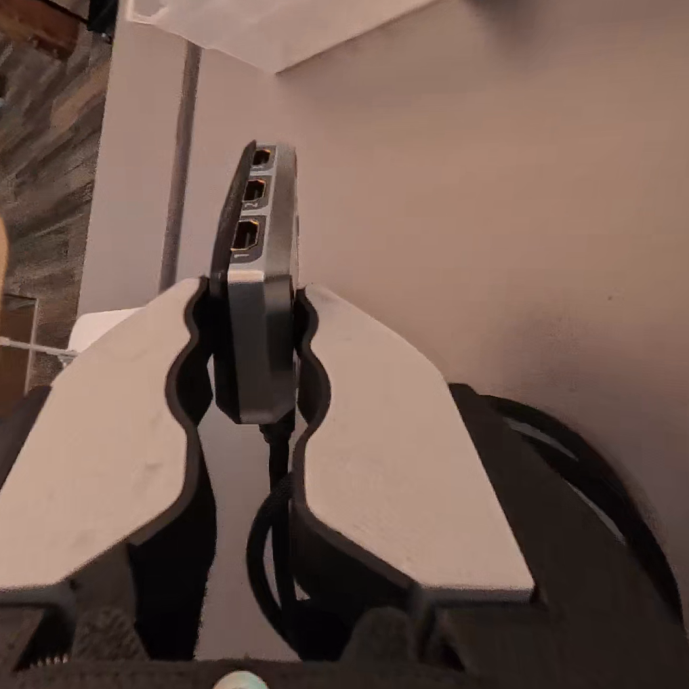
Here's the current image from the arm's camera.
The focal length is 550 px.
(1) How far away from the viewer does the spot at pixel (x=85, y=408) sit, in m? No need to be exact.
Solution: 0.08
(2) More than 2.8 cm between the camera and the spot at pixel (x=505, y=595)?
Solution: yes
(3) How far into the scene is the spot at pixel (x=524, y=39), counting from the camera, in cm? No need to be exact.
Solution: 25
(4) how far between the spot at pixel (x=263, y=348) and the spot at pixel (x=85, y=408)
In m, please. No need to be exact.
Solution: 0.04
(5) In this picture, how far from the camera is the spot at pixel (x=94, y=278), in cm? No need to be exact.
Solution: 50
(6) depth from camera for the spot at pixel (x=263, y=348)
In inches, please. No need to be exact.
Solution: 4
